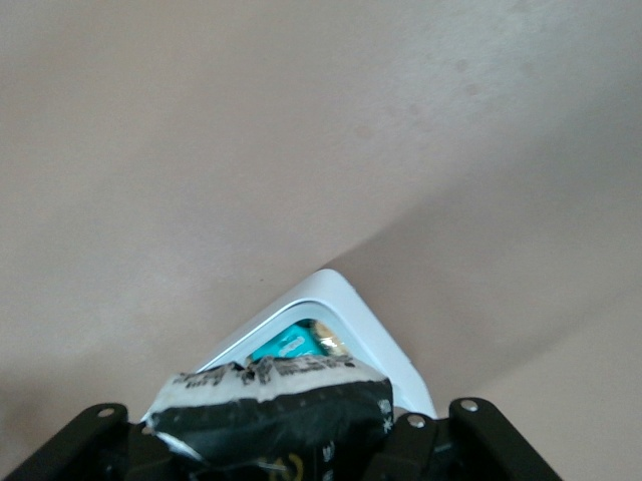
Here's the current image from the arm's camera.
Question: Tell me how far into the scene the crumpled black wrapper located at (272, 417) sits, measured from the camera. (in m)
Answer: 0.09

